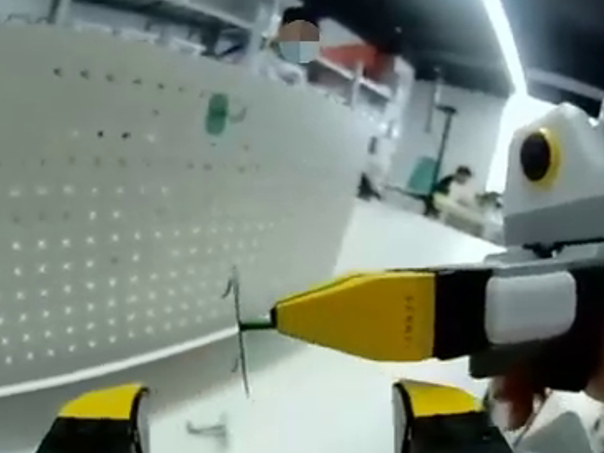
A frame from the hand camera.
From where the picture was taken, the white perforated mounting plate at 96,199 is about 11 in away.
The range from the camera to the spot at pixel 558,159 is 5 in.
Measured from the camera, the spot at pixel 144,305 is 15 in away.
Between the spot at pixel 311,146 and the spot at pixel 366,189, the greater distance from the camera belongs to the spot at pixel 366,189.
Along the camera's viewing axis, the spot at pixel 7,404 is 9 in out.
